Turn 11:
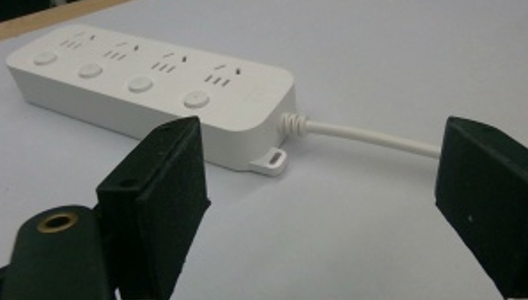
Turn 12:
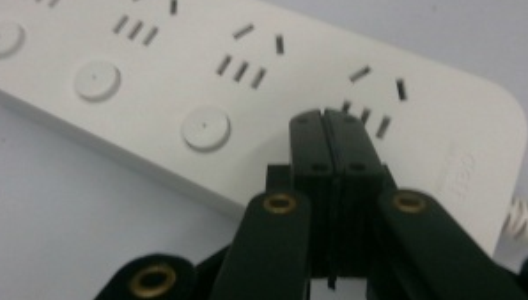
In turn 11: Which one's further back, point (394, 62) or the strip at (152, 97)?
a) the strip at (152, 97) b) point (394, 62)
b)
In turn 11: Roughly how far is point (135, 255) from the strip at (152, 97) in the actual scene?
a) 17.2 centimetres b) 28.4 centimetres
a)
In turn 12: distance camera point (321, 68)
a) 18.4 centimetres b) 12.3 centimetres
b)
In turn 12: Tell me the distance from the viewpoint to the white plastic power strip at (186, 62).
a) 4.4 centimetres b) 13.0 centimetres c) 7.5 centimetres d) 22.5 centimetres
b)
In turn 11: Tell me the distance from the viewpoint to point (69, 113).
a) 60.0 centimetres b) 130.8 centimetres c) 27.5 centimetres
c)
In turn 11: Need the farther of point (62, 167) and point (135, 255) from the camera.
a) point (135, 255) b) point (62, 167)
b)
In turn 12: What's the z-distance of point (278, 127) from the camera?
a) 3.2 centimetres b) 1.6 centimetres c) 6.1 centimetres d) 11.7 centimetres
d)
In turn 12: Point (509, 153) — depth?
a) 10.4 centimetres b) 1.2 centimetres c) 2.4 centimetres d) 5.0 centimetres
a)
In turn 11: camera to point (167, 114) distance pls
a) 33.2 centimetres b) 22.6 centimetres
b)
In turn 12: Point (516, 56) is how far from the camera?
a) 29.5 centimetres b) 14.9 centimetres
b)
